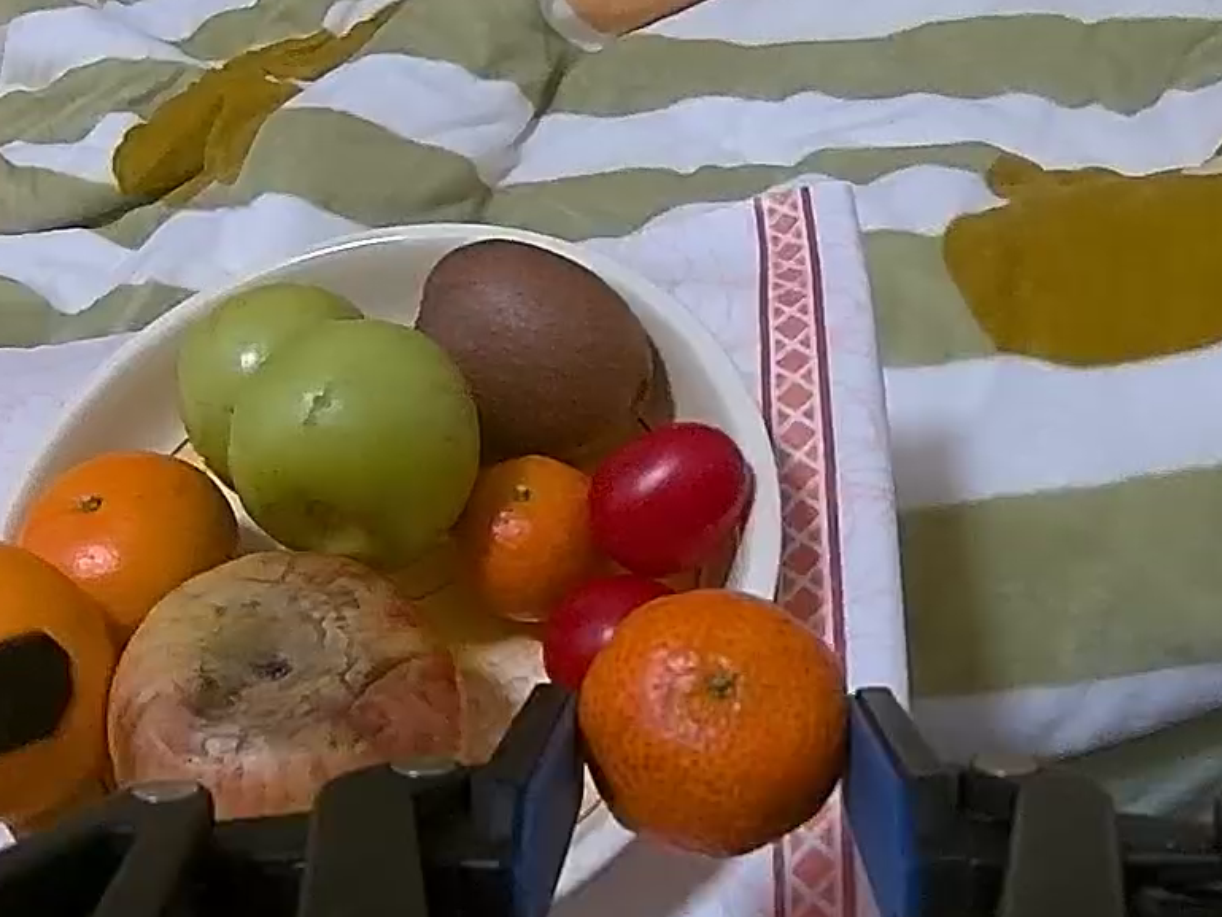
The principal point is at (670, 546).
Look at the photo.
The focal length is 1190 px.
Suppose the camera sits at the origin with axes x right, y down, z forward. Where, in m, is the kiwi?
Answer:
-0.033, -0.015, 0.276
